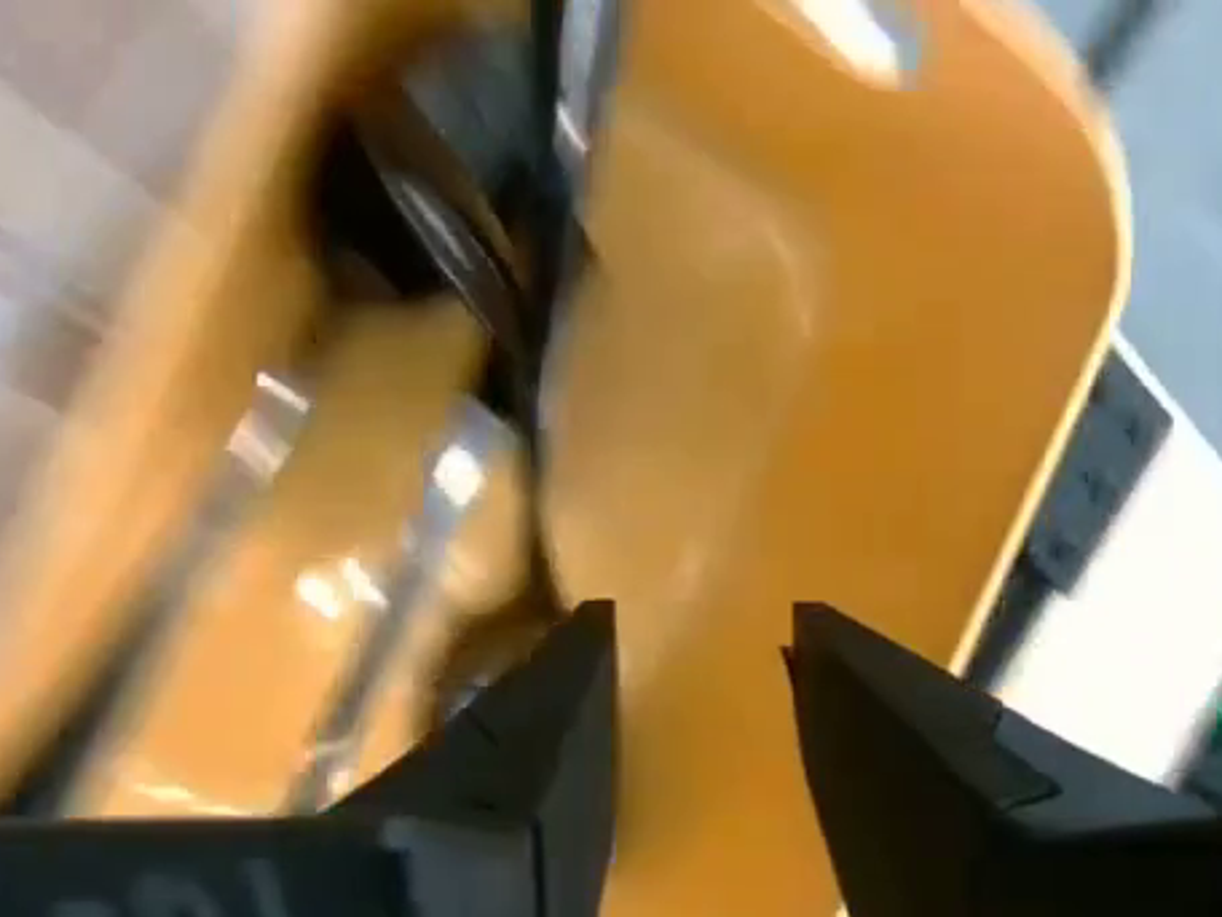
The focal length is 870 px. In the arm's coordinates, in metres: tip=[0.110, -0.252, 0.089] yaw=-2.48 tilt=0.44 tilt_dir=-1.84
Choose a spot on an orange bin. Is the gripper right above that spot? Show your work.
Orange bin: at (834, 376)
Where the gripper would land: (560, 538)
Error right in the picture: about 0.056 m
Error up in the picture: about 0.033 m
Picture right, in the arm's axes = (cos(yaw), sin(yaw)) = (cos(-2.48), sin(-2.48)) = (-0.789, -0.614)
Picture up, in the arm's axes = (-sin(yaw), cos(yaw)) = (0.614, -0.789)
Move = error right * picture right + error up * picture up = 0.056 * (-0.789, -0.614) + 0.033 * (0.614, -0.789) = (-0.024, -0.060) m
New position = tip + move = (0.110, -0.252) + (-0.024, -0.060) = (0.086, -0.312) m
Distance to move = sqrt((-0.024)^2 + (-0.060)^2) = 0.065 m
Lined up (within 0.02 m)? 0.065 >= 0.02, so no
